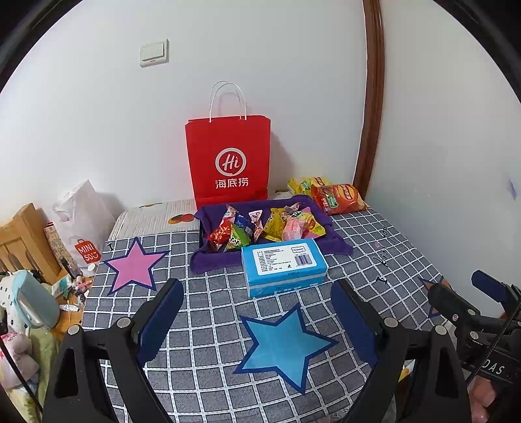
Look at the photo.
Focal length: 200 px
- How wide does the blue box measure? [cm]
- Approximately 9.8 cm
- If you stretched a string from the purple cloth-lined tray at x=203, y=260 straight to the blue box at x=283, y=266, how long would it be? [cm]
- Approximately 16.5 cm
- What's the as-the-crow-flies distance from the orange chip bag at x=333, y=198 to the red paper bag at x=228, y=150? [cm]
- Approximately 34.8 cm
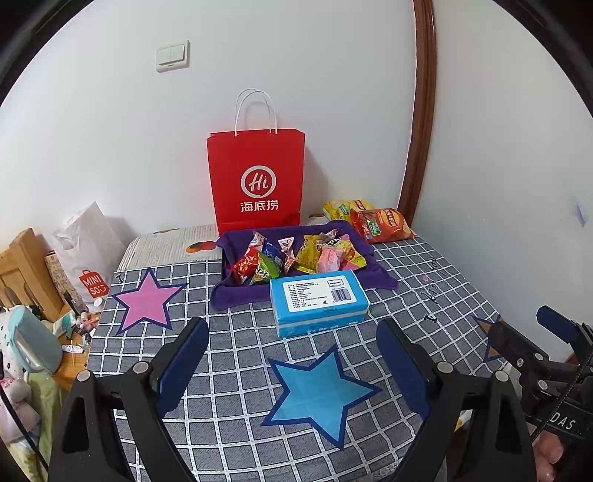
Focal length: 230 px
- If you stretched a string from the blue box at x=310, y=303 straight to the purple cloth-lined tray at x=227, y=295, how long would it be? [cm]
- Approximately 15.2 cm
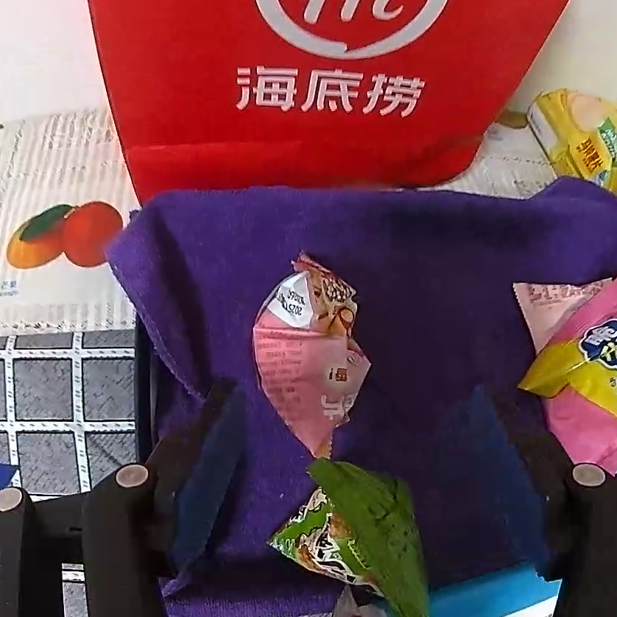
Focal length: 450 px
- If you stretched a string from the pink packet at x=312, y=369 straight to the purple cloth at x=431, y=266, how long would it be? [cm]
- Approximately 11.6 cm
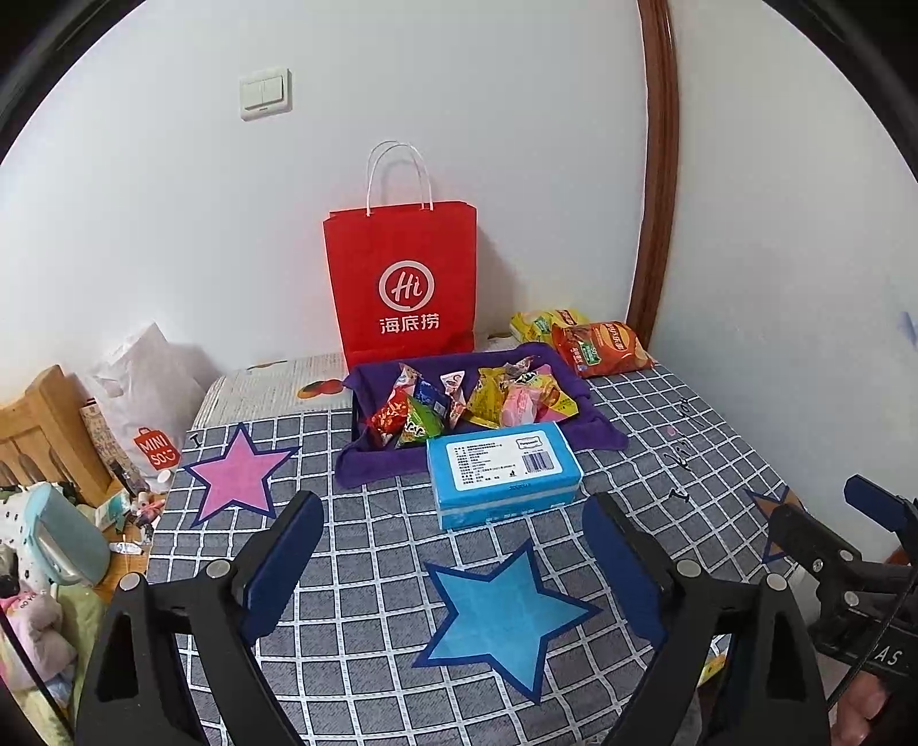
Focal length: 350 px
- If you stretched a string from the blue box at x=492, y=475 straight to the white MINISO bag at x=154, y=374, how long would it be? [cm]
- Approximately 57.5 cm
